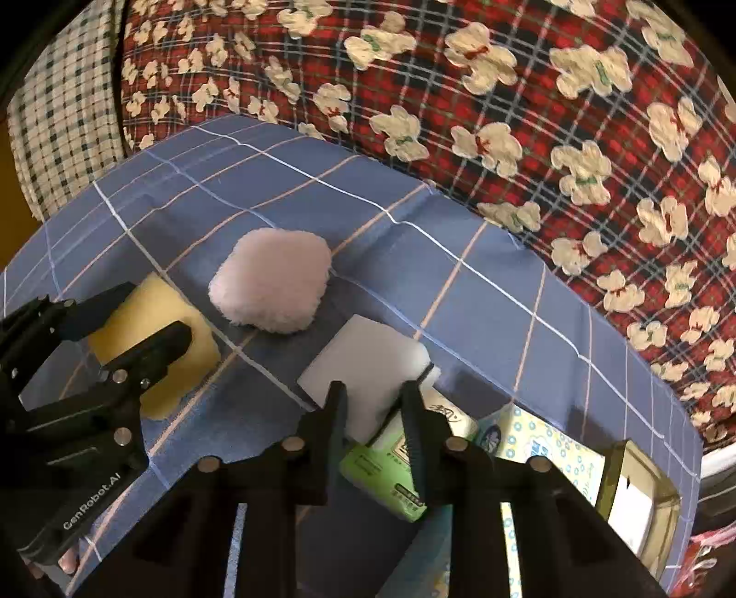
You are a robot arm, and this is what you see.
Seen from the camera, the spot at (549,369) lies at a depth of 21.3 centimeters.
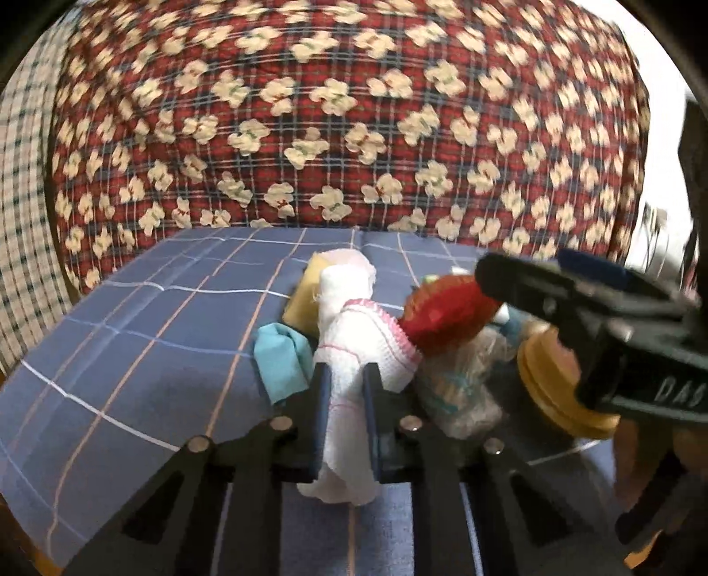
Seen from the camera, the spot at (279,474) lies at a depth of 6.1 centimeters.
